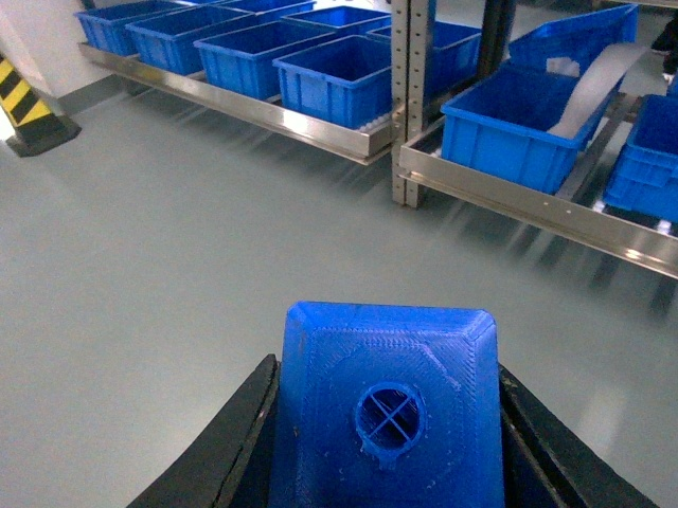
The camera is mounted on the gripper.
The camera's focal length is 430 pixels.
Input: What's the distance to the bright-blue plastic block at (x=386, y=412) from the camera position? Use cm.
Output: Around 7.8 cm.
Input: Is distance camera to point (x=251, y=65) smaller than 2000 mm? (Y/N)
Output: Y.
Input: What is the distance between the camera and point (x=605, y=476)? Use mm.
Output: Roughly 65 mm.
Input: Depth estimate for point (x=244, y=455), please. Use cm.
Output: It's 6.8 cm away.
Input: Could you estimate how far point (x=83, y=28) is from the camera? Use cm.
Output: It's about 220.3 cm away.
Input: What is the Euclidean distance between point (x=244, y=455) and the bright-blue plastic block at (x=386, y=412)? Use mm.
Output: 26 mm
